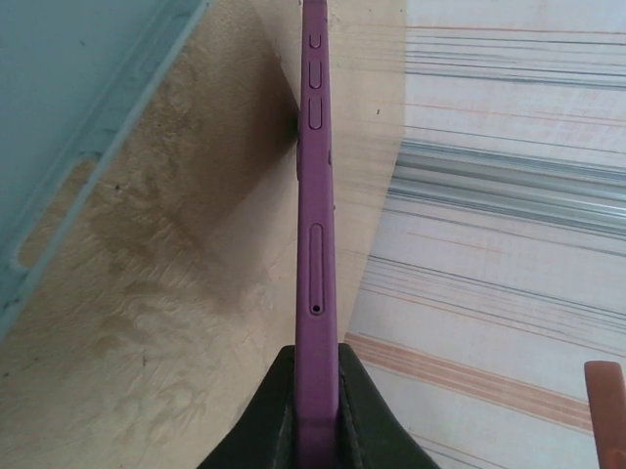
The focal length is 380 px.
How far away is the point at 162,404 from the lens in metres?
0.120

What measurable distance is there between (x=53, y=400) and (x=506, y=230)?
51.1cm

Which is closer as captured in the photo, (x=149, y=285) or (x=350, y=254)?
(x=149, y=285)

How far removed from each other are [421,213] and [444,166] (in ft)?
0.230

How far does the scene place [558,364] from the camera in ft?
1.359

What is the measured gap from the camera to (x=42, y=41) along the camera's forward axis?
63mm

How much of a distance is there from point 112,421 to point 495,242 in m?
0.482

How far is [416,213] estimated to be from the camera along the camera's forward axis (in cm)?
52.2

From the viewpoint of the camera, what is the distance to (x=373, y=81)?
0.288 m

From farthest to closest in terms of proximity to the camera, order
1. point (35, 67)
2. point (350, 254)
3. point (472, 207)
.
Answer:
point (472, 207) > point (350, 254) > point (35, 67)

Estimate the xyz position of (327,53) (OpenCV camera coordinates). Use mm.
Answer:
(5, -52, 110)

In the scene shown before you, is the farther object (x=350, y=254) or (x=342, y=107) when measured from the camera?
(x=350, y=254)

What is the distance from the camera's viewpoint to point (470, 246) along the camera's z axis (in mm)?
488

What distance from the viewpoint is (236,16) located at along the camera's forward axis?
0.114 meters

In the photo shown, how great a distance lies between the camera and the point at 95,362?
91 millimetres

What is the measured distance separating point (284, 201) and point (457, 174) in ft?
1.307

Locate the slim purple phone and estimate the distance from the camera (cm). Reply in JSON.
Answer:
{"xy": [316, 244], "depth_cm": 8.2}

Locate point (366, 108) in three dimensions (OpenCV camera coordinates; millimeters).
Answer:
(43, -93, 287)
